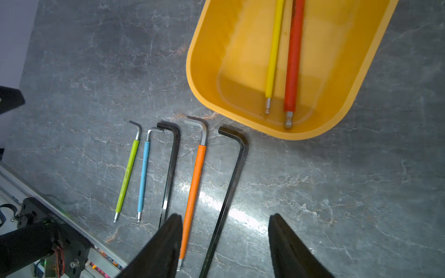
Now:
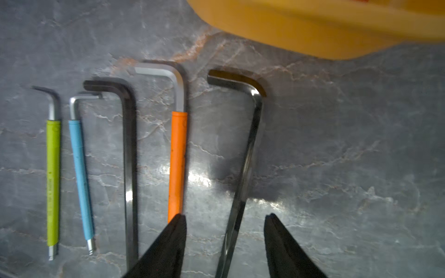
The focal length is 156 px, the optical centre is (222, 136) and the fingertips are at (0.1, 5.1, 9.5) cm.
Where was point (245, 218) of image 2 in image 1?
[231, 212]
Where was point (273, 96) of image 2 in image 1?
[251, 143]
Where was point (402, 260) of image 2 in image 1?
[324, 256]
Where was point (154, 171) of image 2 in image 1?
[183, 175]
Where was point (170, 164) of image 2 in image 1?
[193, 173]
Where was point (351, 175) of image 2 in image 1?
[293, 195]
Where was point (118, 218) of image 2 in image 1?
[158, 201]
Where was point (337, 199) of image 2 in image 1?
[284, 208]
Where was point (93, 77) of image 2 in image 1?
[161, 120]
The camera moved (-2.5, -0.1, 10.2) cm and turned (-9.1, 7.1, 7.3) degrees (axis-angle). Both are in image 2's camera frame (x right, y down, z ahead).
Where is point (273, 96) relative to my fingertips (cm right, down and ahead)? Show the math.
Match in image 1: (251, 143)
Lens distortion: small
Corrected for the turn = (251, 143) rotated by (9.1, -7.1, -7.3) degrees = (231, 116)
Shift in x = 231 - 273 = -42 px
Pixels from centre = 231 - 222 = 9 px
Depth = (focal length × move right - pixels from centre × move ahead) / shift = (156 × (-2.5) - 9 × 10.2) / (-42) = (-390 - 91.8) / (-42) = -481.8 / (-42) = 11.5 cm
Right of the camera ≈ 3.8 cm
Down from the camera ≈ -2.8 cm
From the fingertips = (right, down, depth) - fingertips = (3.8, -2.8, 11.5) - (0.1, 5.1, 9.5) = (3.7, -7.9, 2.0) cm
If I closed now, would that point be between the fingertips? no
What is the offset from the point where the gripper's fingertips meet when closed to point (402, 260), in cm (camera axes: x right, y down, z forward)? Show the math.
Match in image 1: (324, 256)
Lens distortion: small
Corrected for the turn = (324, 256) rotated by (9.1, -7.1, -7.3) degrees = (301, 204)
Shift in x = 301 - 402 = -101 px
Pixels from centre = 301 - 222 = 79 px
Depth = (focal length × move right - pixels from centre × move ahead) / shift = (156 × (-2.5) - 79 × 10.2) / (-101) = (-390 - 805.8) / (-101) = -1195.8 / (-101) = 11.8 cm
Right of the camera ≈ 13.7 cm
Down from the camera ≈ 8.8 cm
From the fingertips = (right, down, depth) - fingertips = (13.7, 8.8, 11.8) - (0.1, 5.1, 9.5) = (13.6, 3.7, 2.3) cm
If I closed now, would that point be between the fingertips? no
